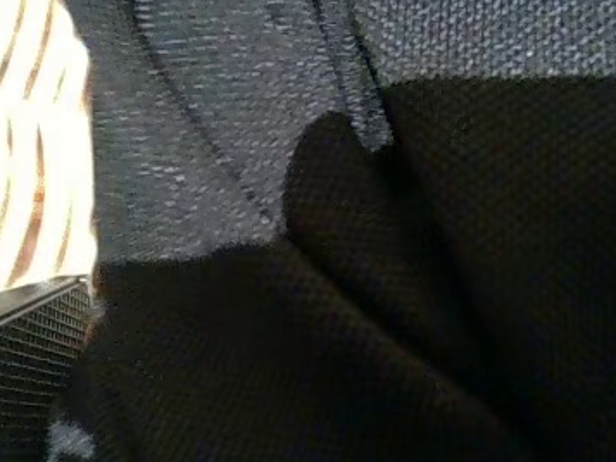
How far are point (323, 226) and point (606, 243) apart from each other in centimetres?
3.1

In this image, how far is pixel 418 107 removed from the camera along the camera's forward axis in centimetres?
7.5

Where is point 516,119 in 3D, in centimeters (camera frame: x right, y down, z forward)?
(2.2, -1.2, 7.1)

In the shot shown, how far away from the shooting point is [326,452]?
0.251 ft

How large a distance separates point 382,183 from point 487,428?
0.099 feet

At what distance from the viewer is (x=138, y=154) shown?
8.8 centimetres

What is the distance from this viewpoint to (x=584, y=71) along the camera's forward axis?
0.071 m

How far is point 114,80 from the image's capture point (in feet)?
0.285

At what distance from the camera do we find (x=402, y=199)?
0.080 m

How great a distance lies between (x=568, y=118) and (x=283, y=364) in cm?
4.2

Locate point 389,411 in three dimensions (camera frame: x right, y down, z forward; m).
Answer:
(0.009, 0.020, 0.076)

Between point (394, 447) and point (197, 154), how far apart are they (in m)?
0.043

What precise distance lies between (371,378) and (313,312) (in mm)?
10

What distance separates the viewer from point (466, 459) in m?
0.075

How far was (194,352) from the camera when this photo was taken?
3.26 inches

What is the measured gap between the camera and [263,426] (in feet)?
0.257

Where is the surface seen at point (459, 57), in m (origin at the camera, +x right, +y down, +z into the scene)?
(0.016, -0.019, 0.074)

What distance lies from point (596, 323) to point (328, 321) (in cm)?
2.9
